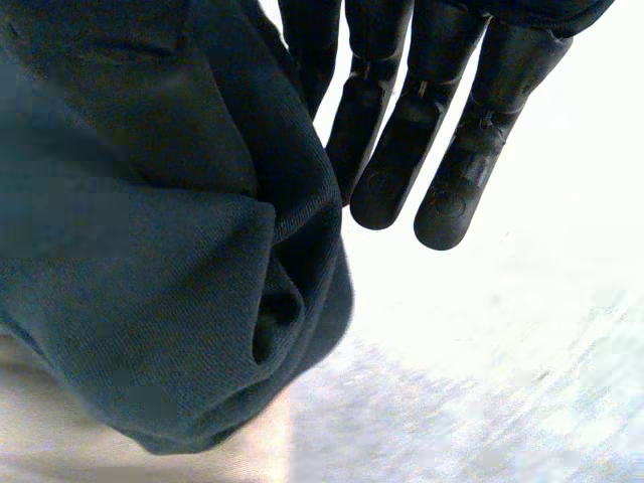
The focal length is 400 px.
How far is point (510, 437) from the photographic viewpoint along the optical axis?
73.9 centimetres

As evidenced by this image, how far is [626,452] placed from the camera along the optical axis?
75.9 cm

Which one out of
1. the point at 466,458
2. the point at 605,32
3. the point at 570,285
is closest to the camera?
the point at 605,32

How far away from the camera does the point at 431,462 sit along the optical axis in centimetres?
75.6

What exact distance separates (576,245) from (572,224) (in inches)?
1.39

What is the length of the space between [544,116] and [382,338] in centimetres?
40.7

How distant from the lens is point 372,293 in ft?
2.05

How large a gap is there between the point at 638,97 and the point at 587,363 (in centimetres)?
43.9

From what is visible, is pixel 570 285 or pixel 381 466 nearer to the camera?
pixel 570 285

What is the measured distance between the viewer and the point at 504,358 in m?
0.68

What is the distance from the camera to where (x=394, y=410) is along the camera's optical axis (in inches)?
27.87

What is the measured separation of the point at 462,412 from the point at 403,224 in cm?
38.4

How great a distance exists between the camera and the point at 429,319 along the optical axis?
64.4cm

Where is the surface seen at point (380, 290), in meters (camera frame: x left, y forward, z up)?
(-0.098, 0.623, -0.081)

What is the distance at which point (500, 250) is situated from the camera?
0.60 metres

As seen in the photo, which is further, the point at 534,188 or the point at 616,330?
the point at 616,330

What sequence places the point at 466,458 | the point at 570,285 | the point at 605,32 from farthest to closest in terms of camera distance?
the point at 466,458 → the point at 570,285 → the point at 605,32

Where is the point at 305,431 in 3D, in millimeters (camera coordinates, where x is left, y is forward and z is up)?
(24, 718, -351)

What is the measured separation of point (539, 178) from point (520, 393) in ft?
1.28

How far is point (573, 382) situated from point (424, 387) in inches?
10.52

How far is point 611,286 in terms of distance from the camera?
63.1 centimetres

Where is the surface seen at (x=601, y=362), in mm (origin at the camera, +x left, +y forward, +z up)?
(-493, 684, -217)

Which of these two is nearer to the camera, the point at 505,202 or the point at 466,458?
the point at 505,202
